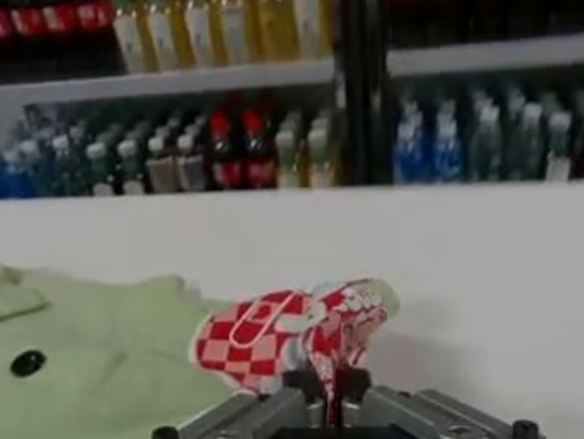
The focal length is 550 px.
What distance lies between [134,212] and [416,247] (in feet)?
0.701

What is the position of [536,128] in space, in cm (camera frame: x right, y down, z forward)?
(48.1, -17.8, 107.0)

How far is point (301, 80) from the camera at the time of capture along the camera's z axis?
109.4 cm

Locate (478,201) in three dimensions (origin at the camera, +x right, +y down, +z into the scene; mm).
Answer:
(129, -12, 375)

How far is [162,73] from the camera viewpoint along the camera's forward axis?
113.9 cm

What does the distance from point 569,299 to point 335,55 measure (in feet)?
2.608

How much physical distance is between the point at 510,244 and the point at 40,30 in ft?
3.670

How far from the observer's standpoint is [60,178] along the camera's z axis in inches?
51.09

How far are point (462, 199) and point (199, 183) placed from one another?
36.46 inches

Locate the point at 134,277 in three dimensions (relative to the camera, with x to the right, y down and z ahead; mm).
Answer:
(-99, 37, 347)

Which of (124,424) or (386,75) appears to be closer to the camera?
(124,424)

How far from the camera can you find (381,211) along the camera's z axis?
1.252 ft

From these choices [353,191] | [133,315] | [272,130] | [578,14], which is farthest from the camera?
[272,130]

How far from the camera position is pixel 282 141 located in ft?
3.857

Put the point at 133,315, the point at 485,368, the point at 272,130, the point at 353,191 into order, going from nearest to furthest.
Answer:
the point at 485,368, the point at 133,315, the point at 353,191, the point at 272,130

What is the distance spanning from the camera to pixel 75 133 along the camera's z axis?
1.306 meters

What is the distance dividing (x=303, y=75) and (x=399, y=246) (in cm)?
80.1

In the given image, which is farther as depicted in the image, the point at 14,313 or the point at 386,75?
the point at 386,75

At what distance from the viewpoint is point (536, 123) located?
3.492 ft

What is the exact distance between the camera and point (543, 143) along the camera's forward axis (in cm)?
109.2

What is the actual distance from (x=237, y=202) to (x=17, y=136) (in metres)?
1.182

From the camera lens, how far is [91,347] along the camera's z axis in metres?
0.300
